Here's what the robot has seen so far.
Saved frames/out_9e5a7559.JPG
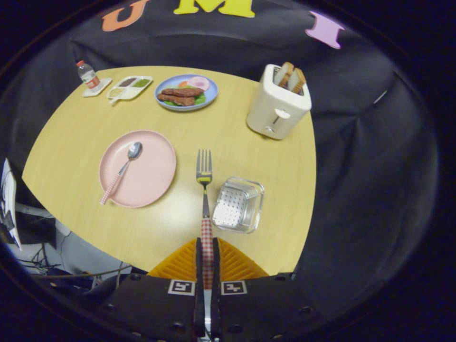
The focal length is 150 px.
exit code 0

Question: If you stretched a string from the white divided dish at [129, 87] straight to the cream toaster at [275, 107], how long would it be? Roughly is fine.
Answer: approx. 19 in

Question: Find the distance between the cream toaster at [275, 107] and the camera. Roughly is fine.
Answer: approx. 12 in

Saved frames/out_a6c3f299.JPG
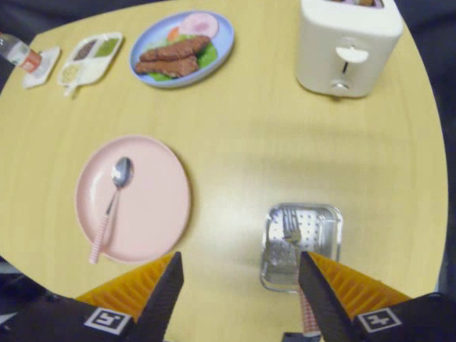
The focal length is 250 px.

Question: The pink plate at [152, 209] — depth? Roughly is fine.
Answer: approx. 14 in

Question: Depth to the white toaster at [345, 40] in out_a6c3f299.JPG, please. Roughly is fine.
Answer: approx. 9 in

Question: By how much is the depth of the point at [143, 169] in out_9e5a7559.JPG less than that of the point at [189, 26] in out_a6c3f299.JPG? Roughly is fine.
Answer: 4 in

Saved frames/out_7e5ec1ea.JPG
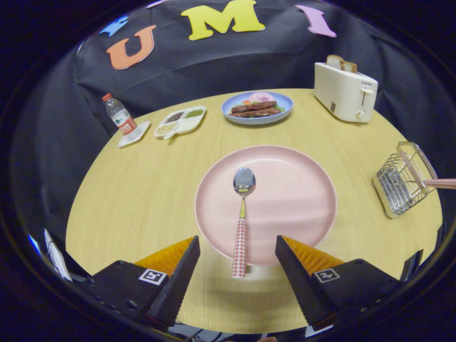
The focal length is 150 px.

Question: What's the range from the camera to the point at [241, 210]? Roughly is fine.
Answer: approx. 8 in

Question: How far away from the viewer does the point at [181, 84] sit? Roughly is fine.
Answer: approx. 23 in

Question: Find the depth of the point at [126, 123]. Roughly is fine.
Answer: approx. 16 in

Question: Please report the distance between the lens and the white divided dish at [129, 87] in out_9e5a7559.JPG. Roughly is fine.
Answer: approx. 15 in

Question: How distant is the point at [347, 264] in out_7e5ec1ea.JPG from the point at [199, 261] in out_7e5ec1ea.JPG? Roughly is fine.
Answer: approx. 7 in

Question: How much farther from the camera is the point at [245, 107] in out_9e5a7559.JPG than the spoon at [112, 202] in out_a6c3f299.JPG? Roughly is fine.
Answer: 4 in

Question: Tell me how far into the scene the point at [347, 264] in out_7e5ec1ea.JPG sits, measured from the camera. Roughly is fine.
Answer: approx. 2 in

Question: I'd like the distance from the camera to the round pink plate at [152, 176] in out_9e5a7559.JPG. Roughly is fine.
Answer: approx. 13 in

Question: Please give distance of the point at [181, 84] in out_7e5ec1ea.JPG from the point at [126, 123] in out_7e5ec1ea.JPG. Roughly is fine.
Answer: approx. 14 in

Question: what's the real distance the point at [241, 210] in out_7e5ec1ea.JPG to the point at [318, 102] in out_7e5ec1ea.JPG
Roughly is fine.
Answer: approx. 19 in

